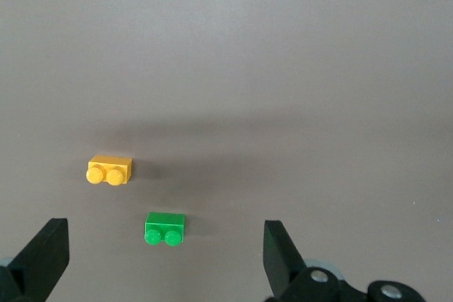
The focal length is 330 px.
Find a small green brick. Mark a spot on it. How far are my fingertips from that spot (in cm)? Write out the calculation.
Where the fingertips would meet: pixel (167, 228), depth ≈ 16.4 cm
Small green brick: pixel (162, 226), depth ≈ 53.3 cm
Forward = object depth - fingertip depth = 53.3 - 16.4 = 36.9 cm
Right of the fingertips ≈ -3.2 cm
Down from the fingertips ≈ 13.8 cm
Distance = sqrt(forward^2 + right^2 + down^2) = sqrt(36.9^2 + (-3.2)^2 + 13.8^2) = 39.5 cm
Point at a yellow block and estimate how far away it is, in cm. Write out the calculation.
Position in the image: (111, 169)
Opposite edges: (89, 168), (131, 172)
Apparent size = sqrt((131 - 89)^2 + (172 - 168)^2) = 42 px
Real size ≈ 6.4 cm
Distance from the camera = focal length * real size / apparent size = 330 * 6.4 / 42 = 50.3 cm
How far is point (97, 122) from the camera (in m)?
0.55
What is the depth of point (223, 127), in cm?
54.4
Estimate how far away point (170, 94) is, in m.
0.54
